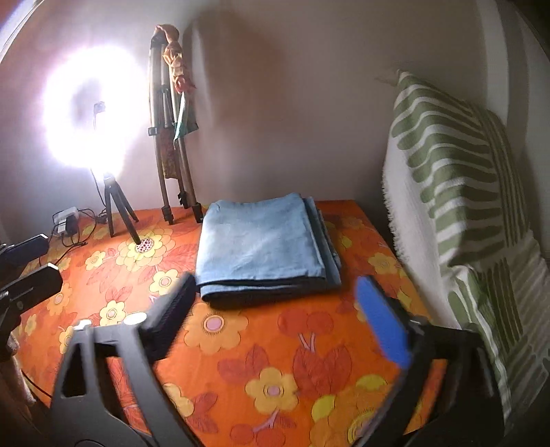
The point at 107,144 is how far from the point at 365,119, in cm?
Answer: 74.4
Give me the depth of the point at 249,238. [cm]
Answer: 41.5
What's the distance to the point at 215,249 from the camera position, in cm?
Answer: 38.8
Let me know the depth of the point at 156,183. [cm]
Answer: 53.9
I need to know which is nearer the camera, the point at 107,144 or the point at 416,258.
Answer: point at 416,258
Estimate how far from the lens the point at 365,119 is. [cm]
Answer: 49.6
If I'm looking through this camera, how far away is the point at 353,247, in cm?
Answer: 43.7
